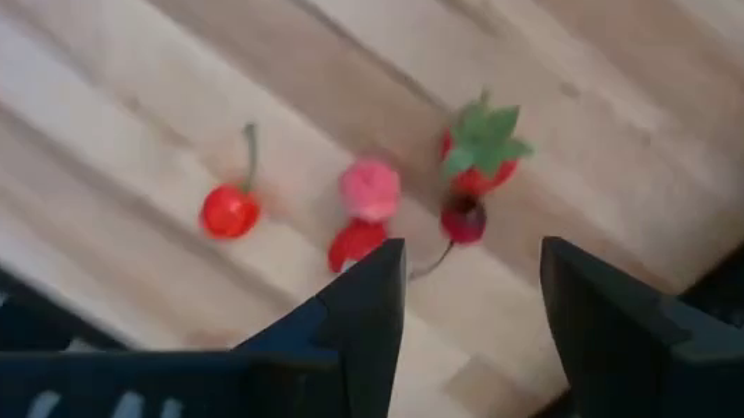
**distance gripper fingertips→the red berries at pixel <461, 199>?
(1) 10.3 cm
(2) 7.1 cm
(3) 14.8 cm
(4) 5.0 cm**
1

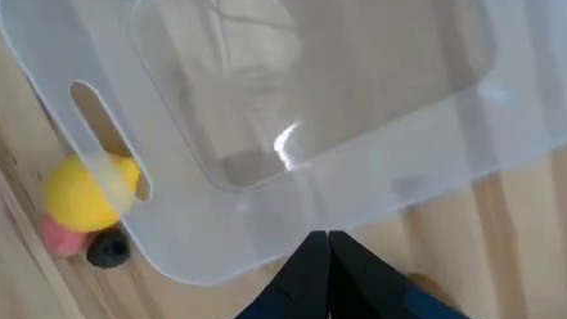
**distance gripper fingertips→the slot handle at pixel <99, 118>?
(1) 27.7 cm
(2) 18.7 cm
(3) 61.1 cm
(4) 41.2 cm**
2

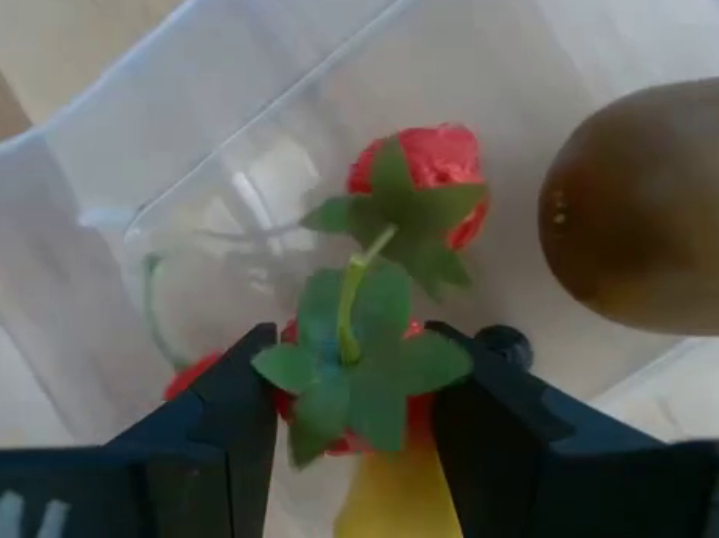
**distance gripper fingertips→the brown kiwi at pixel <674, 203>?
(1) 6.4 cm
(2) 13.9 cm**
1

